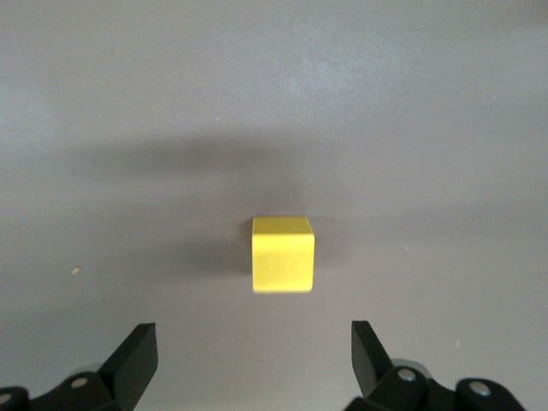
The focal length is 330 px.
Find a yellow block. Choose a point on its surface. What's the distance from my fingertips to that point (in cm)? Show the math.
Where the fingertips would meet: at (254, 327), depth ≈ 16.4 cm
Yellow block: at (282, 240), depth ≈ 24.9 cm
Ahead = object depth - fingertip depth = 24.9 - 16.4 = 8.5 cm
Right of the fingertips ≈ 1.6 cm
Down from the fingertips ≈ -3.5 cm
Distance = sqrt(ahead^2 + right^2 + down^2) = sqrt(8.5^2 + 1.6^2 + (-3.5)^2) = 9.3 cm
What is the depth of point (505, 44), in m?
0.263
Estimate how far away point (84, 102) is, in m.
0.267
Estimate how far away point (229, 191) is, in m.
0.290
